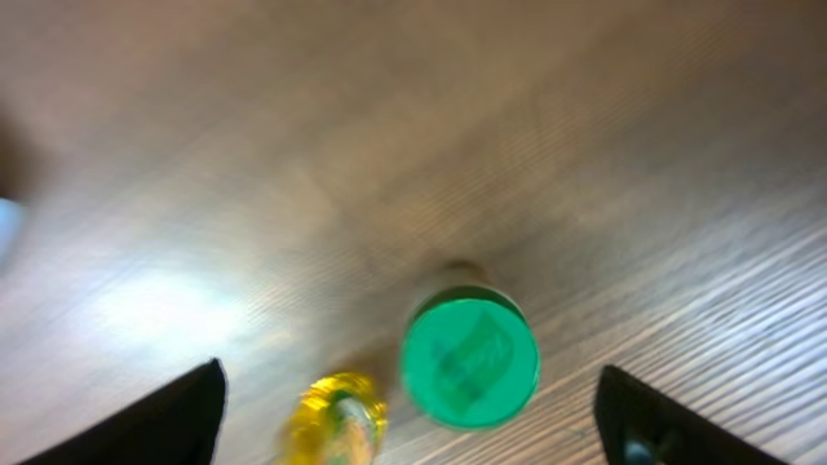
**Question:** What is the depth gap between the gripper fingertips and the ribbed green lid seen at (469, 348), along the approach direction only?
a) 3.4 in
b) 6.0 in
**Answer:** a) 3.4 in

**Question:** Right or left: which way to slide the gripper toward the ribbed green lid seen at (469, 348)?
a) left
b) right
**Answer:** b) right

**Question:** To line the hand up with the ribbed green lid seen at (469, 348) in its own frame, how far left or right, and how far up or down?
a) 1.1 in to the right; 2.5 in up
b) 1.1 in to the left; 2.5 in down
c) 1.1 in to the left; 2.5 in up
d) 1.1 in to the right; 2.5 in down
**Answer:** d) 1.1 in to the right; 2.5 in down

